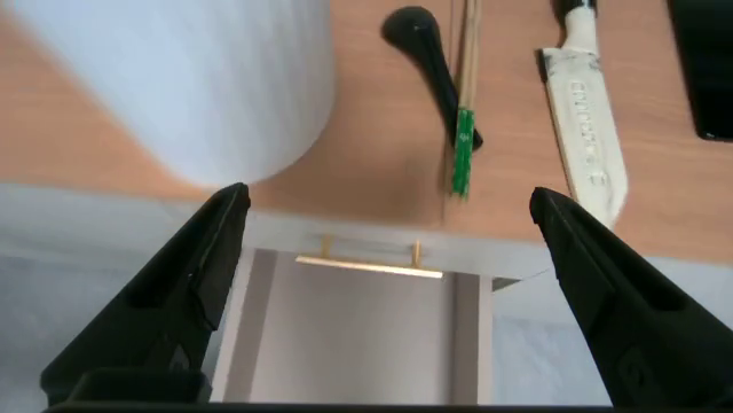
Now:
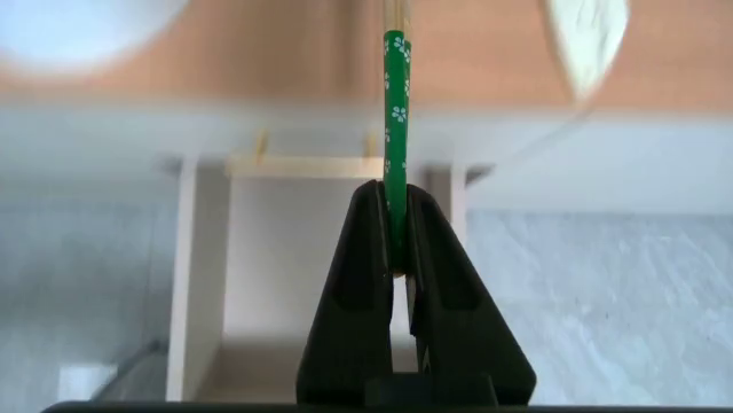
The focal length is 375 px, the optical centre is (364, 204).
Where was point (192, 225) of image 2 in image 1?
[245, 300]
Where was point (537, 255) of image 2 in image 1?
[557, 367]
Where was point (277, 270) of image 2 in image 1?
[307, 351]
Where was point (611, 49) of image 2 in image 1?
[618, 203]
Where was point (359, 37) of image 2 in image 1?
[423, 176]
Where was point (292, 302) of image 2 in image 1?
[316, 385]
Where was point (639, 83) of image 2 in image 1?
[642, 230]
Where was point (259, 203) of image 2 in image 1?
[299, 285]
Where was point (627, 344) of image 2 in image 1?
out of view
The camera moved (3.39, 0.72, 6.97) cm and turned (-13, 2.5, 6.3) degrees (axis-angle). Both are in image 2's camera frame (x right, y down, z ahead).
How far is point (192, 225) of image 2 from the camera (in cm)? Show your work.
In image 1: (245, 300)
Lens distortion: small
Without the rotation = (245, 300) rotated by (13, -2.5, -6.3) degrees = (238, 227)
Shift in x = 238 - 192 = 46 px
Pixels from centre = 238 - 364 = -126 px
Depth = (focal length * move right - pixels from centre * move ahead) / shift = (375 * 3.39 - (-126) * 6.97) / 46 = (1271.25 - (-878.22)) / 46 = 2149.47 / 46 = 46.7 cm
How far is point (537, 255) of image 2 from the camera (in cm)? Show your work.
In image 1: (557, 367)
Lens distortion: small
Without the rotation = (557, 367) rotated by (13, -2.5, -6.3) degrees = (537, 252)
Shift in y = 252 - 255 = -3 px, too small to triangulate
Estimated depth ~ 101.1 cm
